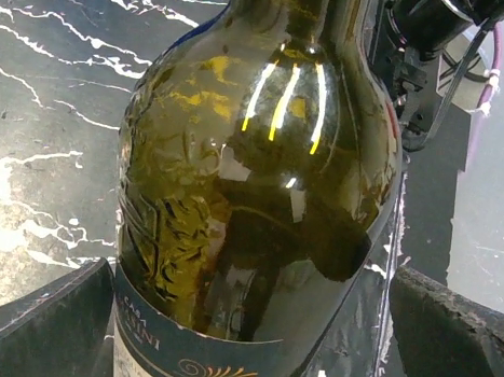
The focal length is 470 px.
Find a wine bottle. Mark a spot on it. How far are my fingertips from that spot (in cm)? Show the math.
Where the fingertips would meet: pixel (247, 275), depth ≈ 14.9 cm
Wine bottle: pixel (261, 135), depth ≈ 8.6 cm
Ahead = object depth - fingertip depth = 8.6 - 14.9 = -6.3 cm
Right of the fingertips ≈ 0.4 cm
Down from the fingertips ≈ -3.3 cm
Distance = sqrt(ahead^2 + right^2 + down^2) = sqrt((-6.3)^2 + 0.4^2 + (-3.3)^2) = 7.1 cm
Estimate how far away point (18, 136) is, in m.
0.272
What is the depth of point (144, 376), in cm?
13.0
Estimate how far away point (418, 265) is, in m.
0.364
